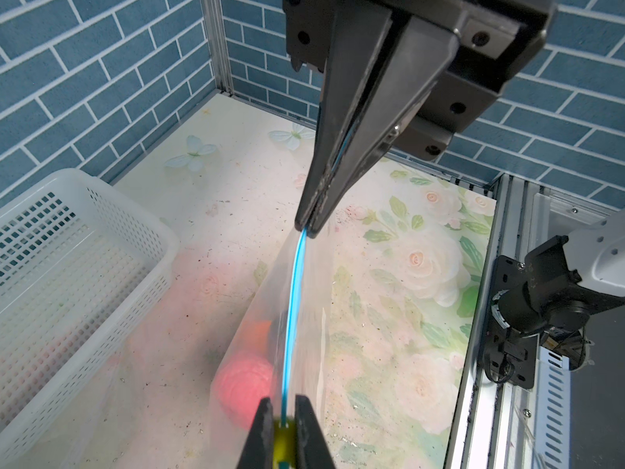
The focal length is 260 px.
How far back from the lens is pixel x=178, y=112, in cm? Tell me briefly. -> Pixel x=178, y=112 lies at roughly 65.4 cm from the camera.
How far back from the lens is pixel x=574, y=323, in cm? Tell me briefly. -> Pixel x=574, y=323 lies at roughly 34.1 cm from the camera.
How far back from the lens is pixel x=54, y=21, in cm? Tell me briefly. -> Pixel x=54, y=21 lies at roughly 37.6 cm from the camera.
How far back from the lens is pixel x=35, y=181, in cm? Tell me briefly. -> Pixel x=35, y=181 lies at roughly 40.7 cm from the camera.
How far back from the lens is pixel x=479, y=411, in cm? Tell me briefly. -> Pixel x=479, y=411 lies at roughly 37.5 cm from the camera.
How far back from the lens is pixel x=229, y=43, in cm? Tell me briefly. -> Pixel x=229, y=43 lies at roughly 68.8 cm from the camera.
